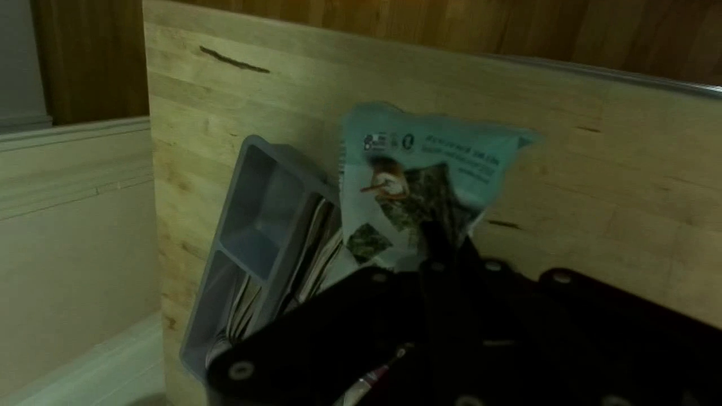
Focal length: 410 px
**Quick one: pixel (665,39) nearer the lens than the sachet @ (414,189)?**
No.

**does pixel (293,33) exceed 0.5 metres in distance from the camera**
No.

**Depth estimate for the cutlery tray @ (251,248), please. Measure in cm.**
~38.6 centimetres.

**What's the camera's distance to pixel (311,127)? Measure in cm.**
~34.7 centimetres.

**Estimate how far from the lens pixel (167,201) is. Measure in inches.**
~18.4 inches.

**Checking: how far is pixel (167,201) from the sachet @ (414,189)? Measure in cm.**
~39.4 centimetres.

